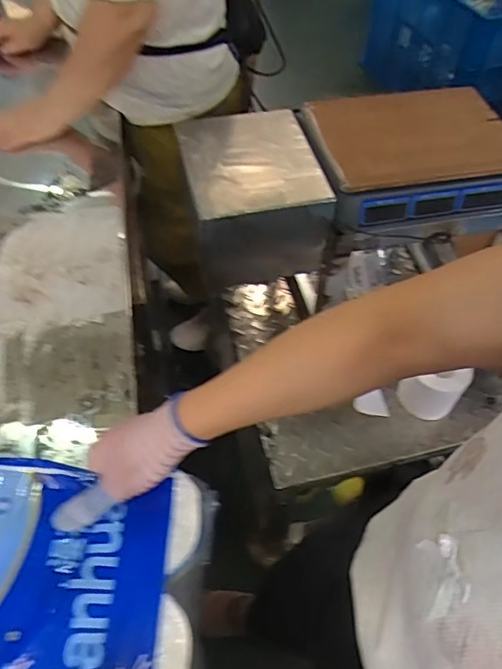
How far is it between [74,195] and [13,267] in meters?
0.182

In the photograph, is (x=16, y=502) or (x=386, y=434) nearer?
(x=16, y=502)

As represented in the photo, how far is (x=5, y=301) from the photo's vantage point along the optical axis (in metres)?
0.744

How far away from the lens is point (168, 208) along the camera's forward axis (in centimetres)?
120.2

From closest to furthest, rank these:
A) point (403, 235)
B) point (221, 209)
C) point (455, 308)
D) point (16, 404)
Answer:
point (455, 308), point (16, 404), point (221, 209), point (403, 235)

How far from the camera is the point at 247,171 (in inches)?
32.16

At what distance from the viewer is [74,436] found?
0.612 meters

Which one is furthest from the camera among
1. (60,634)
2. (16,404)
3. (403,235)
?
(403,235)

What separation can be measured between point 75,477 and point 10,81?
1.020m

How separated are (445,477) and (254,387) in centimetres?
16.8

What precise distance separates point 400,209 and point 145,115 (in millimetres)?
552

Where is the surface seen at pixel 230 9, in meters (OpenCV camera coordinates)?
(-0.041, -0.672, 1.126)

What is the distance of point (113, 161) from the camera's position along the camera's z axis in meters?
0.925

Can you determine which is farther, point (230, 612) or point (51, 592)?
point (230, 612)

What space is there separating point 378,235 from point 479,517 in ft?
2.158

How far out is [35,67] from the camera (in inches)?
44.83

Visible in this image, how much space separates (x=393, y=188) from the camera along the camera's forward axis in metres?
0.805

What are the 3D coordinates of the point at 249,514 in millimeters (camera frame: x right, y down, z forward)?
(-4, 439, 1246)

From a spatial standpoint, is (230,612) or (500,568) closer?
(500,568)

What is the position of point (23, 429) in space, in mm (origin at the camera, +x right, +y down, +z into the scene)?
(-263, 110, 608)

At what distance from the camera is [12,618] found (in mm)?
396

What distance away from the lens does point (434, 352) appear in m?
0.355

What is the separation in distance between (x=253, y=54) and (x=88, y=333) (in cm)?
87.4
